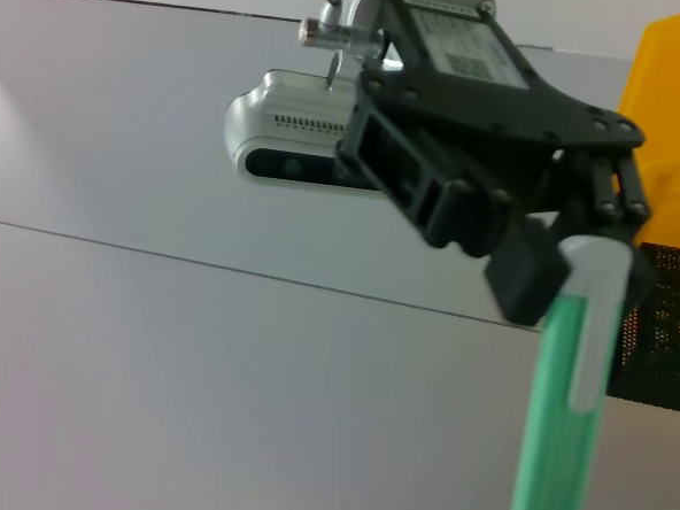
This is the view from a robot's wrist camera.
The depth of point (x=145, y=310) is 65.7 cm.
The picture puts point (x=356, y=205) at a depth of 72.6 cm.
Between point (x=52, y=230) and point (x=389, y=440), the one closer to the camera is point (x=389, y=440).
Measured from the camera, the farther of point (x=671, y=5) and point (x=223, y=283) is point (x=671, y=5).
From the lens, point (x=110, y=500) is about 54.4 cm away.
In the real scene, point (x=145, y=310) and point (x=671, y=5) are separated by 66.2 cm, point to point.
